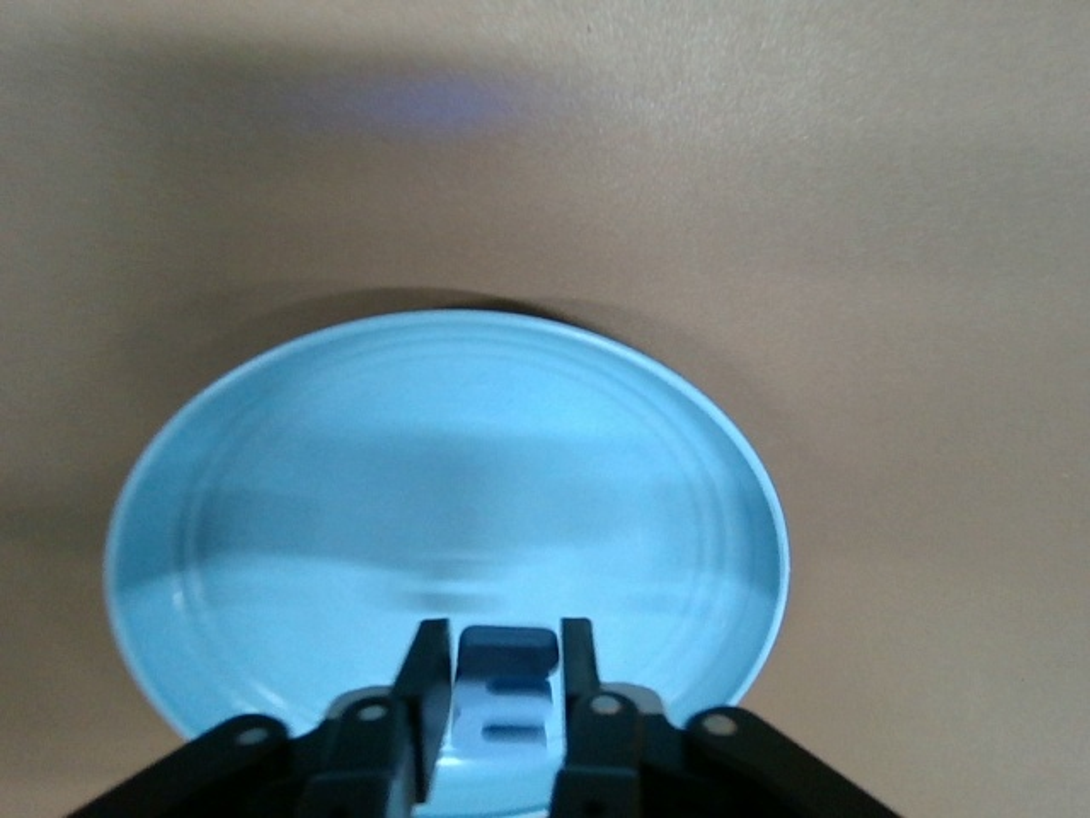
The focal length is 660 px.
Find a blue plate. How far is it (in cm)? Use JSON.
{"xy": [470, 467], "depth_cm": 19.6}
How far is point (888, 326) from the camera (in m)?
0.191
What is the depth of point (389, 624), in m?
0.219
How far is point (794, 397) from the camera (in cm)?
19.9
